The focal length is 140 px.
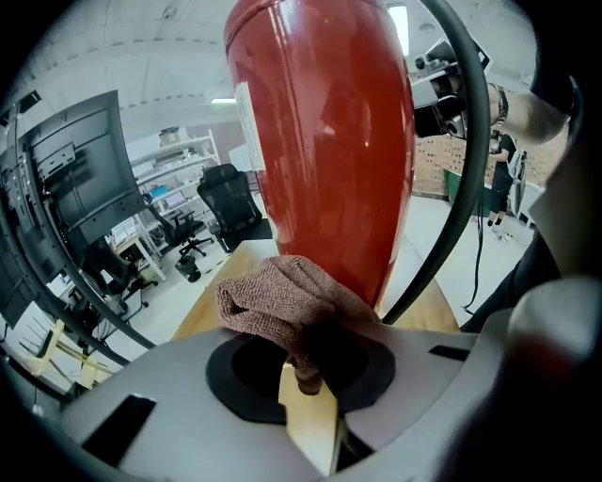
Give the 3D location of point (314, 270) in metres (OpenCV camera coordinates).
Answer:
(0.012, 0.023, 0.090)

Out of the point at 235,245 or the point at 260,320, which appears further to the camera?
the point at 235,245

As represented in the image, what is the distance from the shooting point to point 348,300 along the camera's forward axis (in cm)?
9.0

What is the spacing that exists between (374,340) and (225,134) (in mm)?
4912

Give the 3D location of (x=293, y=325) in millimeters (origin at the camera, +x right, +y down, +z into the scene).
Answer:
(-1, 53, 76)

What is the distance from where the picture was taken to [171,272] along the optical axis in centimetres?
162.1

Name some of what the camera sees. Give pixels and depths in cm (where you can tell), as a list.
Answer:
- bunched reddish-brown cloth [281, 306]: 7.5 cm
- red wall [324, 141]

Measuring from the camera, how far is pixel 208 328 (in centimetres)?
24.3

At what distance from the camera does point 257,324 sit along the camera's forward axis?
6.9 centimetres

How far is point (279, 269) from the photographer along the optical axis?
0.08 metres

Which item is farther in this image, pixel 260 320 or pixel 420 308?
pixel 420 308

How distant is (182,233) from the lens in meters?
1.64

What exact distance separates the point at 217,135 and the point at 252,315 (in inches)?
186.47

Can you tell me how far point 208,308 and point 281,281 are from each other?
327mm

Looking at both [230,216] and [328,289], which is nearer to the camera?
[328,289]

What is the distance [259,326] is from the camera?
6.9 cm

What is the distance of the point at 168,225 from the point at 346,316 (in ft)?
7.27

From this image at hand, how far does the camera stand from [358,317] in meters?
0.09
